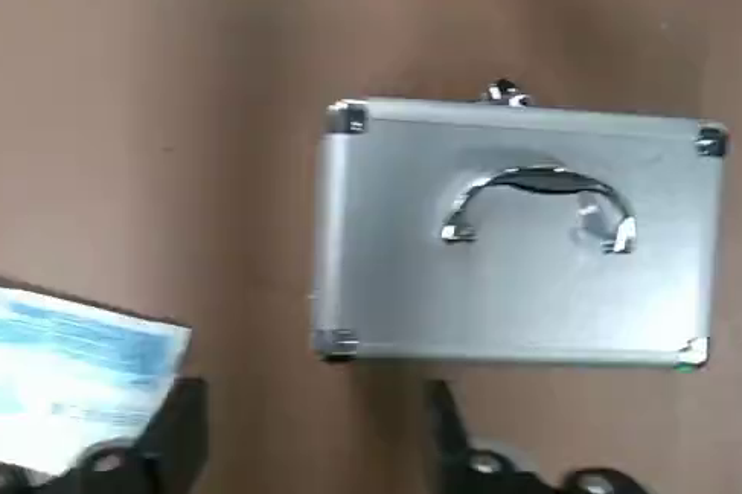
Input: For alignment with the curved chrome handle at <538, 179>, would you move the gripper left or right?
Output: right
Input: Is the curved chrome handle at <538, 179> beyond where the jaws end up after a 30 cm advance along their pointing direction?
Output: No
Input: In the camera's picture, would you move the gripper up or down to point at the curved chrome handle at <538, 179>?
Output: up
